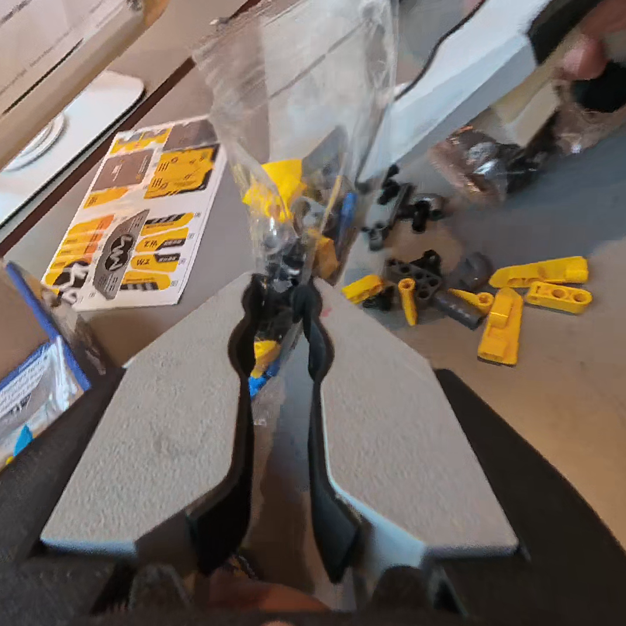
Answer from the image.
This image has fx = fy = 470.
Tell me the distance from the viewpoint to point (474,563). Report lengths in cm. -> The depth is 6.3 cm.
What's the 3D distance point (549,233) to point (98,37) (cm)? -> roughly 34.2 cm
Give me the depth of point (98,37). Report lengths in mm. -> Somewhere near 348 mm.
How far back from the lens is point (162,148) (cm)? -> It's about 38.5 cm away.
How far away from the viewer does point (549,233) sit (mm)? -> Roughly 237 mm from the viewpoint.
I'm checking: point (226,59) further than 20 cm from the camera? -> No
